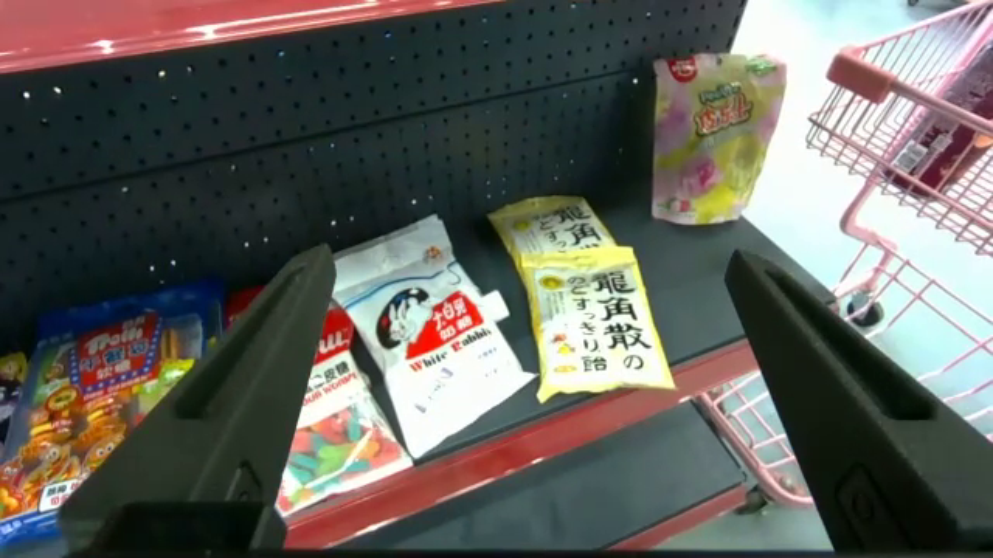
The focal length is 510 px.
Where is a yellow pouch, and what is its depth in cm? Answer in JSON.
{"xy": [601, 354], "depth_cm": 49.5}
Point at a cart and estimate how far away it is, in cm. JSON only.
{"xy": [880, 148], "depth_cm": 54.8}
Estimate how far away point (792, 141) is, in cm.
178.4
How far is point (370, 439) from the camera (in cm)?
44.4
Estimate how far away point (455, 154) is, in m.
0.58
